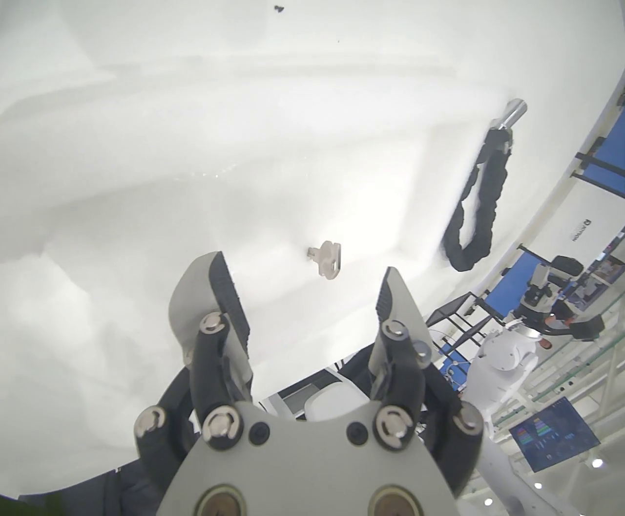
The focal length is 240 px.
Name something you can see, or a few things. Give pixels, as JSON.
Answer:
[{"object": "pale key", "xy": [329, 259]}]

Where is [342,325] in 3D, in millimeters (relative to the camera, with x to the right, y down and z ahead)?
(52, 85, 335)

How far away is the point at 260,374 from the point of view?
0.961ft

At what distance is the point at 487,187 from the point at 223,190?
0.330 meters

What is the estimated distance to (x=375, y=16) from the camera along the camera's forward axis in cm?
11.2

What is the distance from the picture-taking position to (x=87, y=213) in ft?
0.289

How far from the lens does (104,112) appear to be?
7.6 centimetres

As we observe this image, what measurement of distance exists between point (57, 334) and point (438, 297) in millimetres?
619

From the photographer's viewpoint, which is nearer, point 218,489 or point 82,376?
point 218,489

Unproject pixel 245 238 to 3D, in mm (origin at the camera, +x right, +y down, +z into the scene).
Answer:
(-35, -16, 137)

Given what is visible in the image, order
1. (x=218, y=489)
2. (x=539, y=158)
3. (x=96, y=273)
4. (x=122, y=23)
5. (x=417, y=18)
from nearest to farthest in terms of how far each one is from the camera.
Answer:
(x=218, y=489) → (x=122, y=23) → (x=96, y=273) → (x=417, y=18) → (x=539, y=158)

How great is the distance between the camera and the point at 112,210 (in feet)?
0.302

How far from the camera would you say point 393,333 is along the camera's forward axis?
0.290ft

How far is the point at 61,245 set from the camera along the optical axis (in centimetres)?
8.9

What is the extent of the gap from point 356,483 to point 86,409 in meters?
0.227

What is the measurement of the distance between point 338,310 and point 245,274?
0.087 meters

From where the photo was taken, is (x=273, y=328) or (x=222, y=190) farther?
(x=273, y=328)

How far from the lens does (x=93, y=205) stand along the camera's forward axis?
0.088 meters
